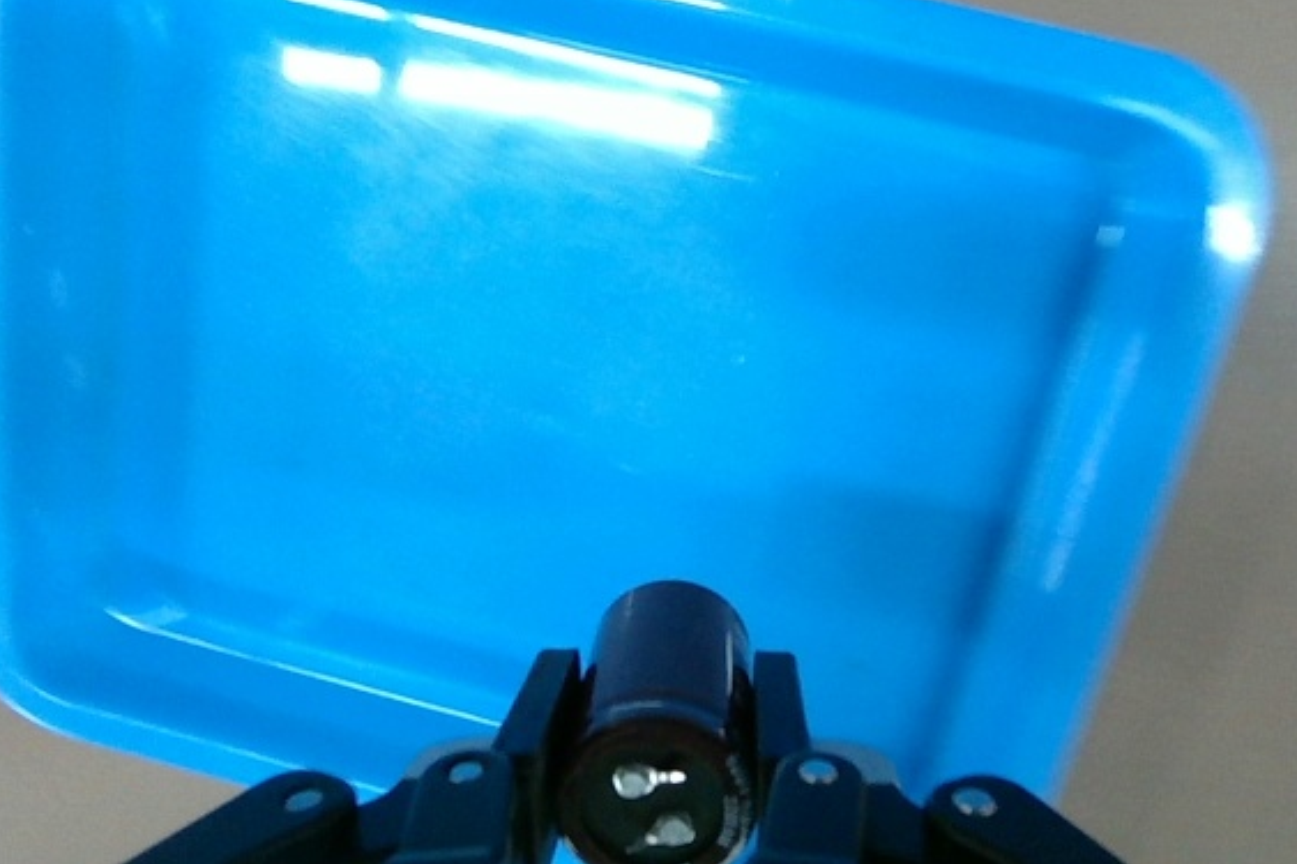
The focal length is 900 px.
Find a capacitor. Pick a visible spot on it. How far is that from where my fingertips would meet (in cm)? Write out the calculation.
Where the fingertips would meet: pixel (663, 734), depth ≈ 16.4 cm
Capacitor: pixel (657, 779), depth ≈ 12.4 cm
Ahead = object depth - fingertip depth = 12.4 - 16.4 = -4.0 cm
Right of the fingertips ≈ 0.2 cm
Down from the fingertips ≈ -0.9 cm
Distance = √(ahead² + right² + down²) = √((-4.0)² + 0.2² + (-0.9)²) = 4.1 cm
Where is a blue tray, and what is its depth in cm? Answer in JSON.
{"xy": [464, 270], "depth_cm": 26.0}
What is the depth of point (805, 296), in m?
0.253
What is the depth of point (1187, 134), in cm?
20.7
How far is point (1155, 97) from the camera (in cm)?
20.5
